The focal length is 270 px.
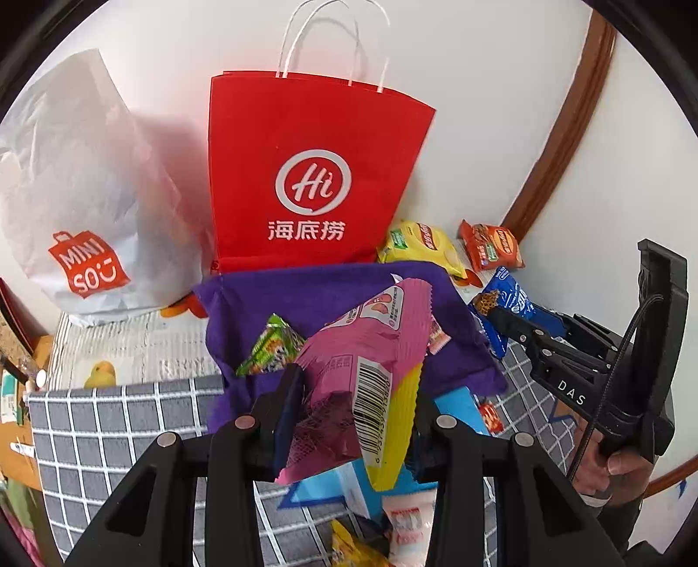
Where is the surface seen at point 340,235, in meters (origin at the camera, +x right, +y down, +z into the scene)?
(-0.004, -0.087, 0.341)

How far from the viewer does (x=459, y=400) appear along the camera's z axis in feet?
0.820

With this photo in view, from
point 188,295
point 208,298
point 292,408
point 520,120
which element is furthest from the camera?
point 520,120

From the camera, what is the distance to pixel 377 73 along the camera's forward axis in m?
0.266

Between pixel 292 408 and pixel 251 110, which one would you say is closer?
pixel 292 408

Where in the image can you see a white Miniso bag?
(83,209)

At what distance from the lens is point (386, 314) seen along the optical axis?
0.388 ft

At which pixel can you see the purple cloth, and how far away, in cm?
(314, 292), 36.4 cm

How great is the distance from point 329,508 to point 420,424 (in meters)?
0.209

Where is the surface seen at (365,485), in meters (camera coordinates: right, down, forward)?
(0.018, 0.149, 0.183)

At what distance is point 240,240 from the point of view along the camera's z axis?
0.999 feet

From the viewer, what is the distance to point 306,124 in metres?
0.214

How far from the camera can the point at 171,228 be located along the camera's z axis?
9.52 inches

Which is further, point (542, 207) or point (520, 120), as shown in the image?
point (542, 207)

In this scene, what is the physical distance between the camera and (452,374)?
330 mm

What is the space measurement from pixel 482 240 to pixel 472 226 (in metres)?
0.082

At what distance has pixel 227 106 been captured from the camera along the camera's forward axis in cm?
17.3

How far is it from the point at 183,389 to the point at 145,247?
6.01 inches

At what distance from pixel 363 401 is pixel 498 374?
0.321 m
